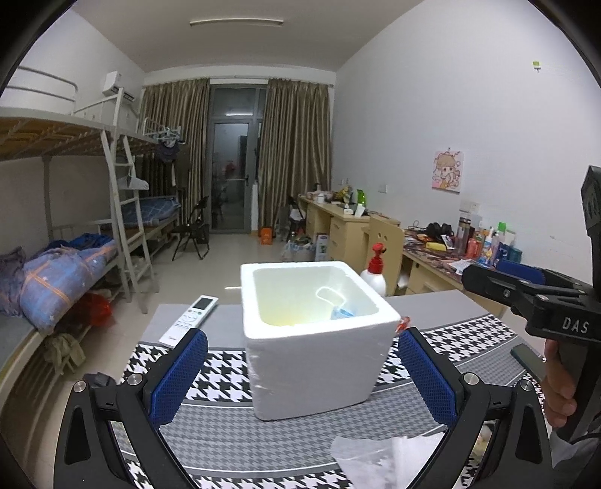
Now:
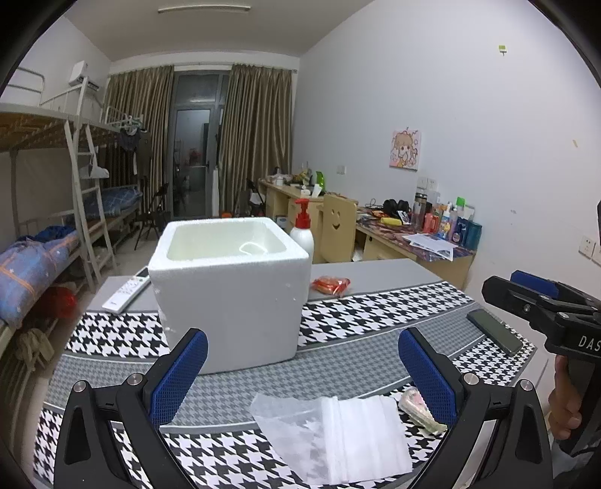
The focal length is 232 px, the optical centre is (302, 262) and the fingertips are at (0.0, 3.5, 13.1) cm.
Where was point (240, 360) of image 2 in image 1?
[318, 404]
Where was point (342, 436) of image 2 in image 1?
[410, 470]
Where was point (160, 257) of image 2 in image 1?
[254, 319]
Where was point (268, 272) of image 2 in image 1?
[365, 335]
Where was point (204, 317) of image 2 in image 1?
[295, 374]
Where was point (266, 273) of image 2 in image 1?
[362, 336]
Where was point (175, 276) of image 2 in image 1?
[277, 344]
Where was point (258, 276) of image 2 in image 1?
[354, 338]
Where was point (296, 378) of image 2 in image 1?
[369, 420]
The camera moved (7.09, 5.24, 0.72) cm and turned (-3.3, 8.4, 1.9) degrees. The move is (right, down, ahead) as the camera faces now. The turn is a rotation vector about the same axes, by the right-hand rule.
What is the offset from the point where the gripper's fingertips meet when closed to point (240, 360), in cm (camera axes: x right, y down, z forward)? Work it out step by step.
In image 1: (318, 404)
Lens distortion: too large to triangulate
Estimated depth ≈ 27.5 cm
Right of the camera ≈ -8.1 cm
Down from the camera ≈ 12.7 cm
Offset = (right, down, depth) - fingertips = (-8.1, 12.7, 27.5) - (0.0, 3.5, 13.1) = (-8.1, 9.2, 14.4) cm
Between the fingers? no
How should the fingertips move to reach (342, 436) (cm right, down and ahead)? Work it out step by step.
In image 1: (410, 470)
Lens distortion: too large to triangulate
Estimated depth ≈ 20.2 cm
Right of the camera ≈ 4.5 cm
Down from the camera ≈ 19.4 cm
Offset = (right, down, depth) - fingertips = (4.5, 19.4, 20.2) - (0.0, 3.5, 13.1) = (4.5, 15.9, 7.1) cm
Between the fingers? no
